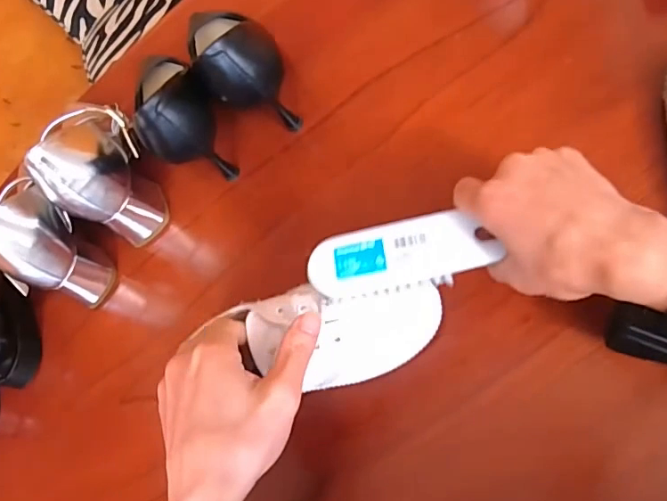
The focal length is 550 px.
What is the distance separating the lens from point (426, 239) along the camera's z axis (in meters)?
0.309

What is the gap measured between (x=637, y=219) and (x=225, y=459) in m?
0.229

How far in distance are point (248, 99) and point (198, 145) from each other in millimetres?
51

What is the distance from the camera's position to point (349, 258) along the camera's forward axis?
0.316 metres

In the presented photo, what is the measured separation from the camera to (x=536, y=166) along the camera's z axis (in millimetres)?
267

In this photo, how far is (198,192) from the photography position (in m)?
0.471

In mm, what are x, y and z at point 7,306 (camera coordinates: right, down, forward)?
(-315, 48, 461)

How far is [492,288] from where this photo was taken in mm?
338

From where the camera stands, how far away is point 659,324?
0.248 m

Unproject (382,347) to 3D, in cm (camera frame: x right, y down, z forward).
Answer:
(3.1, 6.0, 33.5)

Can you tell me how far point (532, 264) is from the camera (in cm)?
26.1

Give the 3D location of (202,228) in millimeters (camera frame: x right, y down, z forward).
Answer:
(-112, -20, 463)

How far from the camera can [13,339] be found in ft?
1.500

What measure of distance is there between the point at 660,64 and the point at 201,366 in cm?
39.3

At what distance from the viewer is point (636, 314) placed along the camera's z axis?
25.3 centimetres
